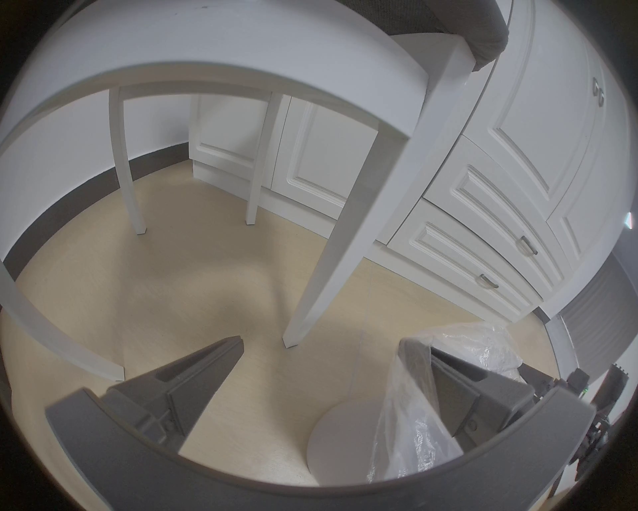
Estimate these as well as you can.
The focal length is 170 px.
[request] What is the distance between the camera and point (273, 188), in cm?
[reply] Its depth is about 51.0 centimetres.
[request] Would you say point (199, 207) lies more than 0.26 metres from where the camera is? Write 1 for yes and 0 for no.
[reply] 1
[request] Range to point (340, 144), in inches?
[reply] Approximately 14.9 inches.
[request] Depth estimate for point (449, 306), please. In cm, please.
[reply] Somewhere near 54.1 centimetres.
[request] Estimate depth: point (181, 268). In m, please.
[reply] 0.331 metres, roughly.
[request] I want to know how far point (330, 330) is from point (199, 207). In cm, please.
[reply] Estimated: 54.3 centimetres.
